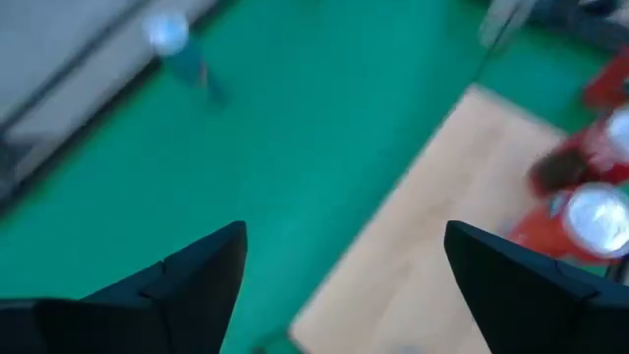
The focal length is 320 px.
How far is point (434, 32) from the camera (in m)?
0.54
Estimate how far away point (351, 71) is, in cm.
52.3
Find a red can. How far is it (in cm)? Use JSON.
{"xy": [588, 158], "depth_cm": 29.9}
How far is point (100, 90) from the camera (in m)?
0.53
